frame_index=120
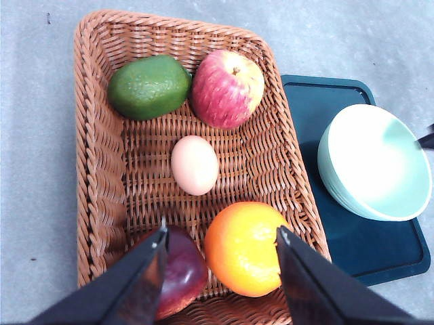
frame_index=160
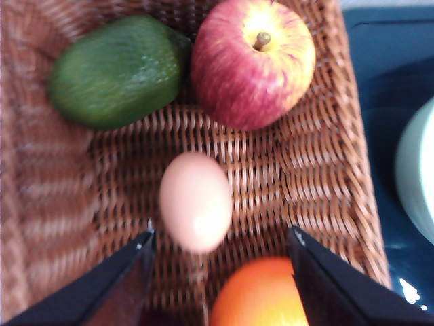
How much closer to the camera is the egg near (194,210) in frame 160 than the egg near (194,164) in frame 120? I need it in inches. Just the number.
4.0

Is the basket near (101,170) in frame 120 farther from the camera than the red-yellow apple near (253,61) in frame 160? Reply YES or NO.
YES

